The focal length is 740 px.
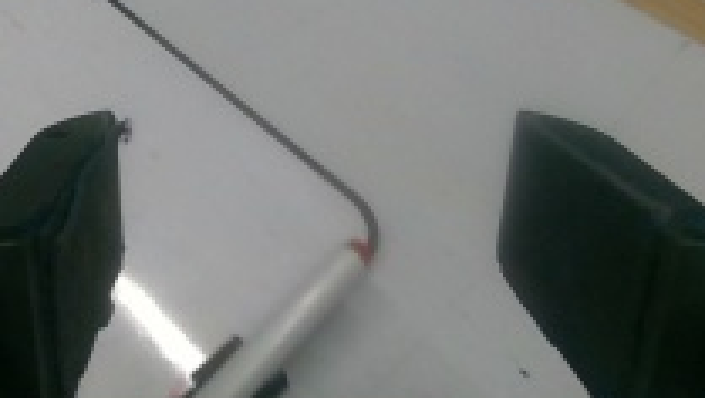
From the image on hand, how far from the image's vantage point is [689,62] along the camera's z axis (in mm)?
353

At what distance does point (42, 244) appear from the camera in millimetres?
69

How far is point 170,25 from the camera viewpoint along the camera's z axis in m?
0.277

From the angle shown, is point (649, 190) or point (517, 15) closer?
point (649, 190)

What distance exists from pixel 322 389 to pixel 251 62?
0.434 ft

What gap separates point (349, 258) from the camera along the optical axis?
219mm

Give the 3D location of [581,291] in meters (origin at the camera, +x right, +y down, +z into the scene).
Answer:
(0.027, 0.011, 0.092)

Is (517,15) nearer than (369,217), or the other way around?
(369,217)

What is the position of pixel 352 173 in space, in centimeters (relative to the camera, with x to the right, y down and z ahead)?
(-0.1, -0.9, 24.9)

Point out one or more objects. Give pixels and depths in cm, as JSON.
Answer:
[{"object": "marker", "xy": [244, 389], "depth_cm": 18.3}]

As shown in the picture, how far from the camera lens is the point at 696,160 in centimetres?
30.4

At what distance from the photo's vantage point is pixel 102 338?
18.2 cm

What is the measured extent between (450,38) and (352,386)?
175 mm

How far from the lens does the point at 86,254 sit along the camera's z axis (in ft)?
0.270

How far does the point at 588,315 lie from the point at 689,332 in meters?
0.012

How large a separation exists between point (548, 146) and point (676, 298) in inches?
1.02

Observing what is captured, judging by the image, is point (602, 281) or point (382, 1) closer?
point (602, 281)

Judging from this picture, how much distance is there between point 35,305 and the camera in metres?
0.069
